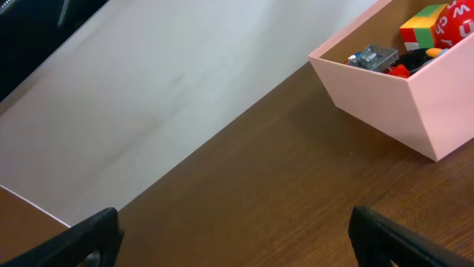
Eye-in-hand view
Horizontal and vertical move so the jaws point at the ball? Use a full sentence.
Aiming the tool tip at the ball without moving forward requires 25.4 centimetres to the right and 6.6 centimetres up.
I need to point straight at the multicoloured puzzle cube. How much left/right, how much up/down? Use a full sentence.
Aligning the claw with the multicoloured puzzle cube in the gripper frame takes 24.8 centimetres to the right and 5.7 centimetres up.
Forward gap along the tool axis between gripper tips and the multicoloured puzzle cube? Use a full sentence.
The along-axis distance from the fingertips to the multicoloured puzzle cube works out to 28.8 centimetres.
